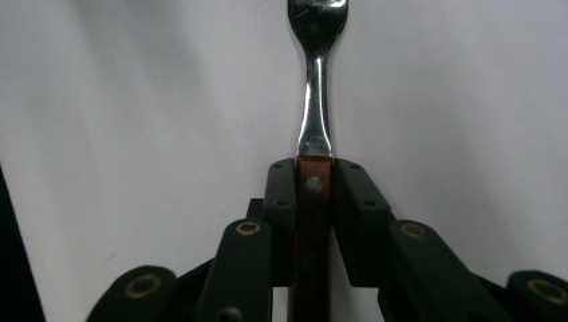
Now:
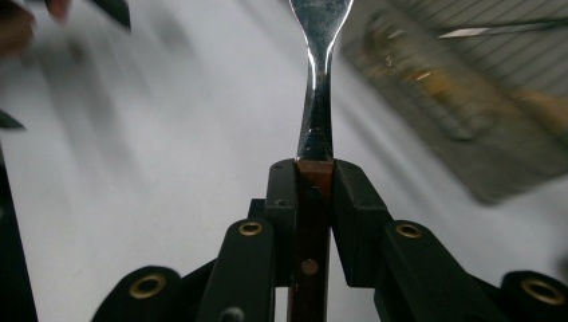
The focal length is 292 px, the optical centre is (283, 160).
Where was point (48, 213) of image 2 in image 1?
[33, 137]
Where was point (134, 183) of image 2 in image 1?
[196, 116]
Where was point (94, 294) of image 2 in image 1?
hidden
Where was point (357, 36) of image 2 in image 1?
out of view
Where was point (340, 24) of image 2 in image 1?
moved
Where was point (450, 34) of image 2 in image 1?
out of view
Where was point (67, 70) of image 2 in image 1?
out of view
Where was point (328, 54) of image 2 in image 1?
moved
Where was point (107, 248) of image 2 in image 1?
[144, 225]
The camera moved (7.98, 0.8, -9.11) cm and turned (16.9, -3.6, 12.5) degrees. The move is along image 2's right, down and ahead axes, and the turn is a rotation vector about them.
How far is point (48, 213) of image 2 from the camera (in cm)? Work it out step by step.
In image 1: (33, 137)
Lens distortion: small
With the camera's turn undone = (33, 137) rotated by (-16.9, 3.6, -12.5) degrees = (63, 276)
Disparity in y = 276 - 213 = 63 px
Pixels from centre = 276 - 160 = 116 px
Depth = (focal length × move down - pixels from centre × move ahead) / disparity = (292 × 0.8 - 116 × (-9.11)) / 63 = (233.6 - (-1056.76)) / 63 = 1290.36 / 63 = 20.5 cm
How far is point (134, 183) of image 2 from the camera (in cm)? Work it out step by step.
In image 1: (196, 116)
Lens distortion: small
With the camera's turn undone = (196, 116) rotated by (-16.9, 3.6, -12.5) degrees = (217, 220)
Disparity in x = 217 - 134 = 83 px
Pixels from centre = 217 - 283 = -66 px
Depth = (focal length × move right - pixels from centre × move ahead) / disparity = (292 × 7.98 - (-66) × (-9.11)) / 83 = (2330.16 - 601.26) / 83 = 1728.9 / 83 = 20.8 cm
